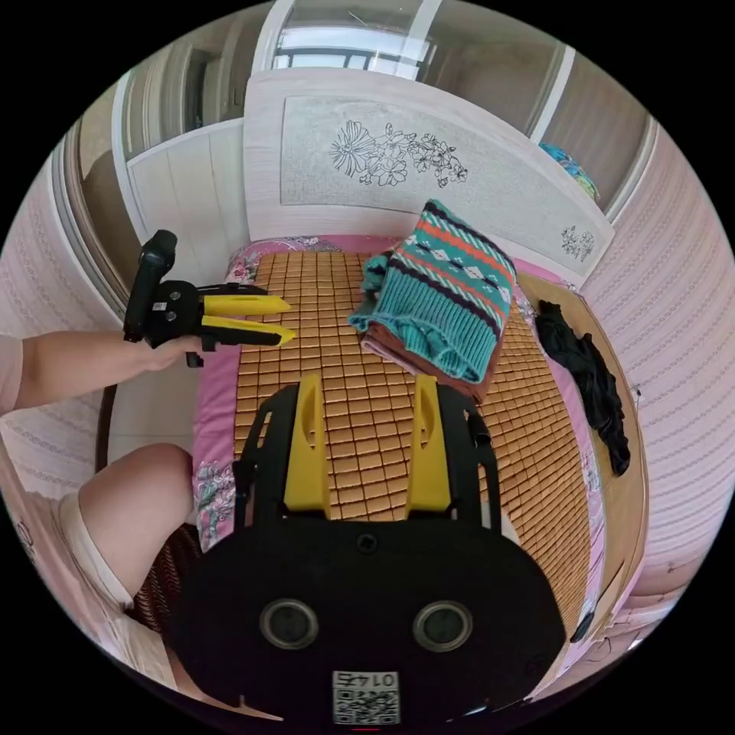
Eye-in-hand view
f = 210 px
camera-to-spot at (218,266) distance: 69.6cm
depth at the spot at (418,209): 54.7cm
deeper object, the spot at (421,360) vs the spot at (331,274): the spot at (331,274)
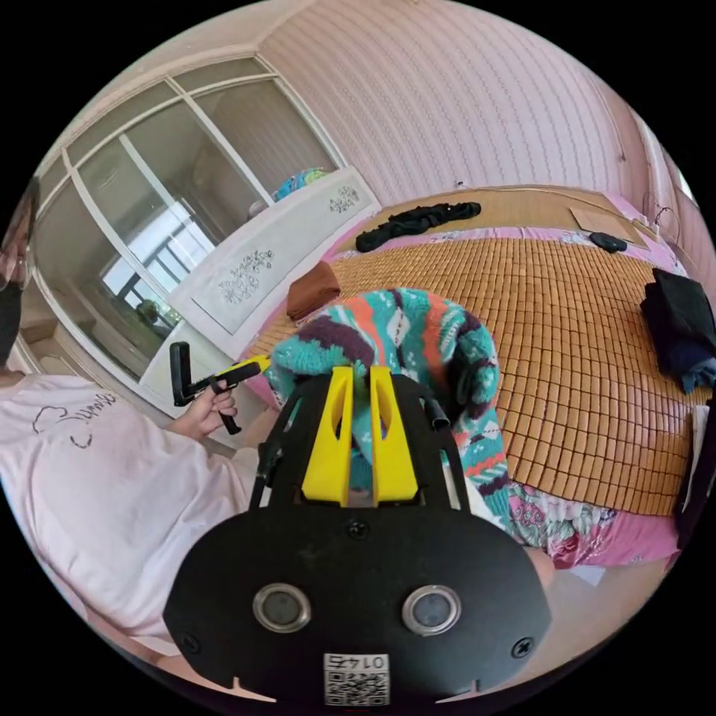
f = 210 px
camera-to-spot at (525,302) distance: 42.8cm
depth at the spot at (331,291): 84.6cm
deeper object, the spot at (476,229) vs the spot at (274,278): the spot at (274,278)
